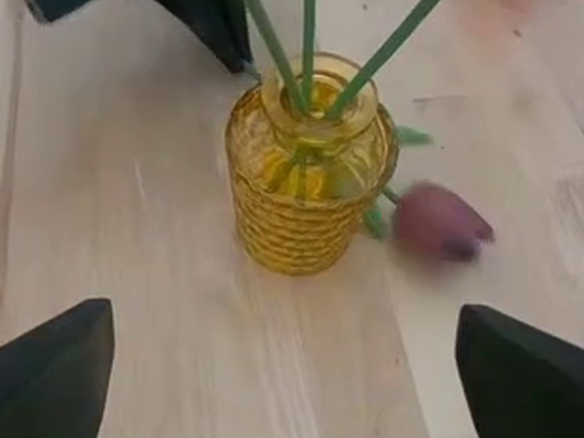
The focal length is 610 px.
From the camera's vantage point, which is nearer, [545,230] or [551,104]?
[545,230]

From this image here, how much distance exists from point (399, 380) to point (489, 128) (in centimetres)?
16.5

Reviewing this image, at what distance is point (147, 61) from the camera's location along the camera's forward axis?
1.214 ft

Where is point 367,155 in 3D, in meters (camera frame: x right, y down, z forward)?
(0.029, -0.025, 0.245)

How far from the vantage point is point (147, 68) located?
1.202 ft

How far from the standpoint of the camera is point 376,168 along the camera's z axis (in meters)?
0.249

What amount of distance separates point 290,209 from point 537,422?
0.169 meters

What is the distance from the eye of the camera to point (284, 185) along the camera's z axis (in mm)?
242

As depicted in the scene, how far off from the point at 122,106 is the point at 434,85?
18.9 centimetres

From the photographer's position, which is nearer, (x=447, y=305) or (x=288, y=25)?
(x=447, y=305)

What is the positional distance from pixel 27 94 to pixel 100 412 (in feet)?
0.985

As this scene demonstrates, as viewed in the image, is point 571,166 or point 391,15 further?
point 391,15

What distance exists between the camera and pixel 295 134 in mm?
229

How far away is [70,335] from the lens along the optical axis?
0.277 feet

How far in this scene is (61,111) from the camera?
34.3 cm

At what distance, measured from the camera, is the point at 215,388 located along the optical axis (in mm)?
272

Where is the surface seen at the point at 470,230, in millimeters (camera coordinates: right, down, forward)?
(87, 5, 310)

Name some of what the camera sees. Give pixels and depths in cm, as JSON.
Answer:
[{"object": "maroon flower", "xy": [440, 224], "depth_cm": 30.8}]
